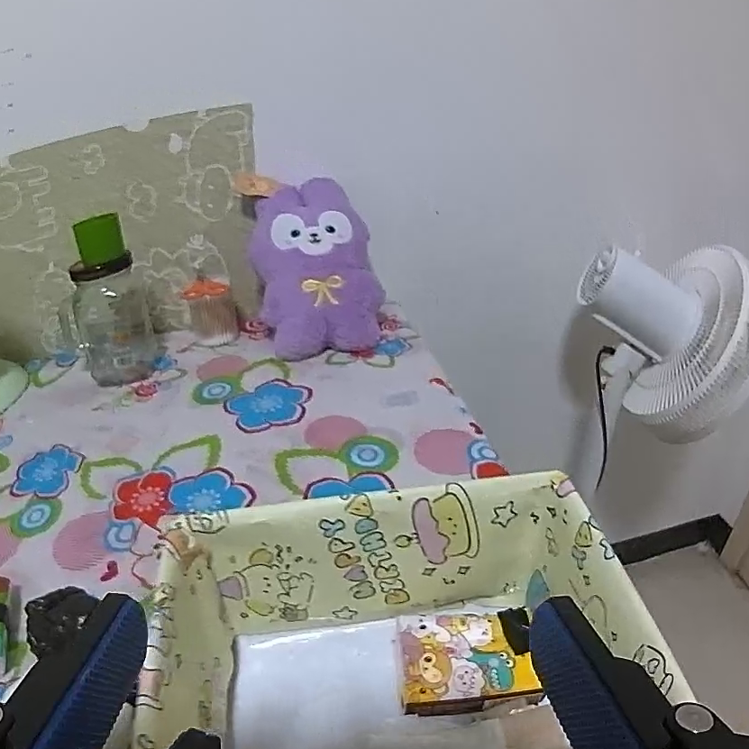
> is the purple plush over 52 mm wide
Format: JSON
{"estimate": true}
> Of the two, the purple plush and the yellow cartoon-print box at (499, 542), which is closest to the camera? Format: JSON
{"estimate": "yellow cartoon-print box"}
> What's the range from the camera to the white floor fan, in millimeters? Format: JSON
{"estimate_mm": 591}
